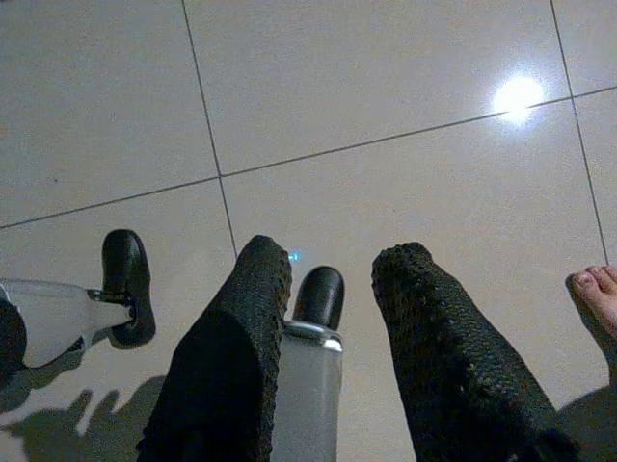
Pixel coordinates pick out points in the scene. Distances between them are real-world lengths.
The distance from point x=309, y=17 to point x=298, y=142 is 20.4cm.
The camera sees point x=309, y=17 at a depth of 62.5cm.
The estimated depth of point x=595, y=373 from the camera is 60.7cm.
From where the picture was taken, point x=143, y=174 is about 63.6cm away.
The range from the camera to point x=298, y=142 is 62.9cm.
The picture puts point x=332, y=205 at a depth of 62.8cm.
